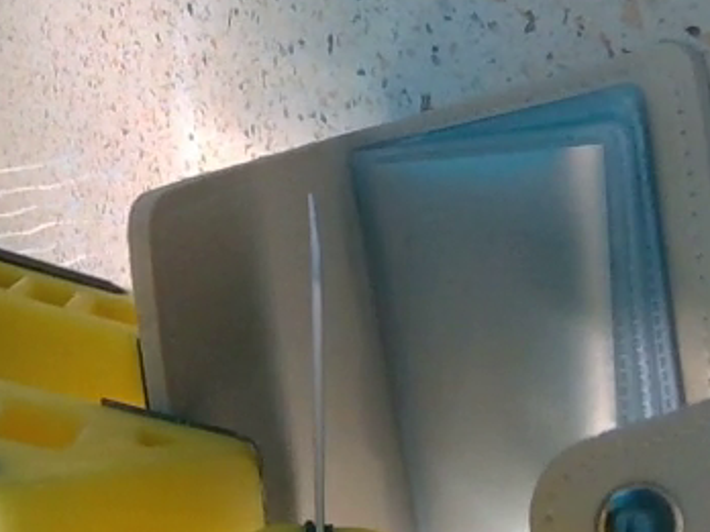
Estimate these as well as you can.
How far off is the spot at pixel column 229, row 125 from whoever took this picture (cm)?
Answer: 23.1 centimeters.
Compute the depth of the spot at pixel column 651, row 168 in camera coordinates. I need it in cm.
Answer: 11.5 centimeters.
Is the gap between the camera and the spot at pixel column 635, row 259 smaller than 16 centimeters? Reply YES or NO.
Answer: YES.
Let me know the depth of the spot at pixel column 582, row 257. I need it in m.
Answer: 0.123 meters.
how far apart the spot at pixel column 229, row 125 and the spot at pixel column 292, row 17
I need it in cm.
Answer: 4.9 centimeters.
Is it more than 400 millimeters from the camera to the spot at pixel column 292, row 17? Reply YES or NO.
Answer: NO.
